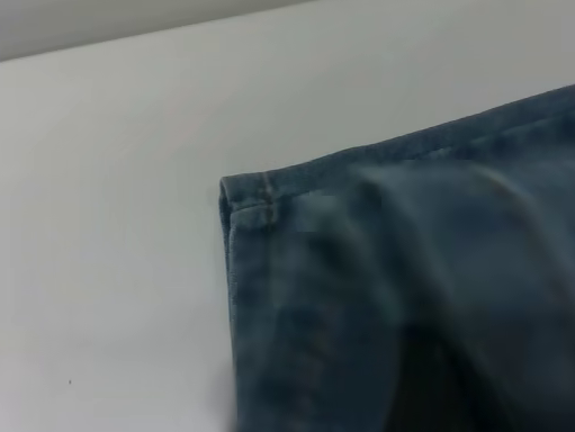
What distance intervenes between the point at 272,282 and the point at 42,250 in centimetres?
9.6

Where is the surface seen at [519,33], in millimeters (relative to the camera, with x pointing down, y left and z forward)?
(-85, -107, 317)

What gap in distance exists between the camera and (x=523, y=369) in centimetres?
26.0

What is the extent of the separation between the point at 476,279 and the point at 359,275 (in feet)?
0.152

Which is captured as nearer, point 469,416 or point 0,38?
point 469,416

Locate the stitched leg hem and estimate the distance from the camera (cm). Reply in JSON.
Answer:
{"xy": [251, 191], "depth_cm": 28.9}

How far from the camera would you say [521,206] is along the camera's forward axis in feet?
0.915

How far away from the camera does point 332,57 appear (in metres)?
0.316

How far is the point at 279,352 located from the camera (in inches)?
10.60

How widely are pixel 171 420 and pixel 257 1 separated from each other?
197 mm

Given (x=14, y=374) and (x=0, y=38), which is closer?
(x=14, y=374)

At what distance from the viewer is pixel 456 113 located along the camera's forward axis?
304 mm

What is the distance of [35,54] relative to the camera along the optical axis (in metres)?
0.326

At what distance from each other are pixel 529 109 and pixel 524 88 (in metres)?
0.015

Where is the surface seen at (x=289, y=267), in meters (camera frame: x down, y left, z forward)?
(0.021, -0.001, 0.279)

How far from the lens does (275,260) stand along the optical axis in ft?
0.920

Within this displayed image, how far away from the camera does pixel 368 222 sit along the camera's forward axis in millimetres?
283

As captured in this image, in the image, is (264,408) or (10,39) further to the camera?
(10,39)
